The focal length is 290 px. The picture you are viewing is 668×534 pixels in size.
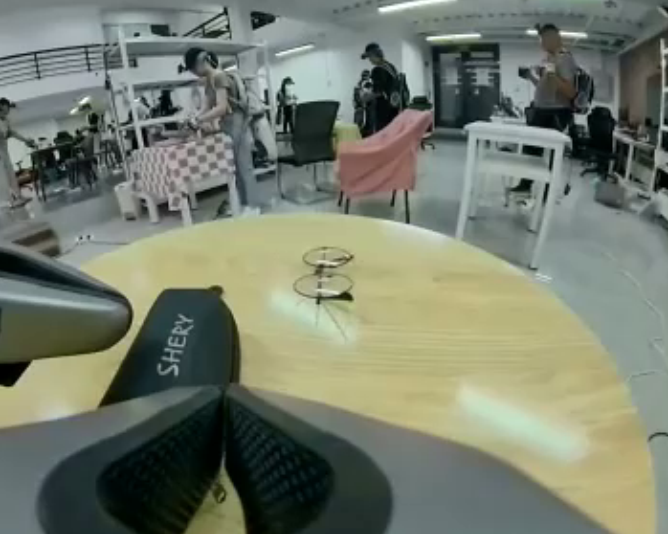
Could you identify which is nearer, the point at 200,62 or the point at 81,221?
the point at 200,62

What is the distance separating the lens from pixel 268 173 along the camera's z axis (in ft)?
13.368

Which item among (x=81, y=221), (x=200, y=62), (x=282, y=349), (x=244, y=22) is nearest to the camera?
(x=282, y=349)

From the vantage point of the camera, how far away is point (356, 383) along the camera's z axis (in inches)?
7.84

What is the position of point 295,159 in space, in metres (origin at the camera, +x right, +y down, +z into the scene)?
(-0.325, -1.012, 2.654)

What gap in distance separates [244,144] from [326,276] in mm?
2267

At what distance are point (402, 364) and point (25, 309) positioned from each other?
0.229m

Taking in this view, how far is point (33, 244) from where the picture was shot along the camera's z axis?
1.708 meters

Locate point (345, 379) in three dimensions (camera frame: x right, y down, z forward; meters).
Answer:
(0.010, 0.077, 0.202)

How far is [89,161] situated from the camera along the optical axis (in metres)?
3.315

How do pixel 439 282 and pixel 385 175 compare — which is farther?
pixel 385 175

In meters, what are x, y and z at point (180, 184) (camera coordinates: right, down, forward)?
(-1.079, -0.605, 1.844)

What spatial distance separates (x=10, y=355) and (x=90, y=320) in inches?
1.58

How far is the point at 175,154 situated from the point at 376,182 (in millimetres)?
1478

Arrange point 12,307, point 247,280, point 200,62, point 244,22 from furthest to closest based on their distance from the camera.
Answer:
point 244,22 > point 200,62 > point 247,280 > point 12,307

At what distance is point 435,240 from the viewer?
0.400m

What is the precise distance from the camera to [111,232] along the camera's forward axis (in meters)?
2.246

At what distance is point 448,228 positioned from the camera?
2400mm

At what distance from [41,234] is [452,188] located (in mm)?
4428

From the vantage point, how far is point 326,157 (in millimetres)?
2823

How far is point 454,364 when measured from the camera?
21.9 centimetres

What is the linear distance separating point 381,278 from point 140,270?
0.932 feet

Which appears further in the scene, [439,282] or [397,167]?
[397,167]
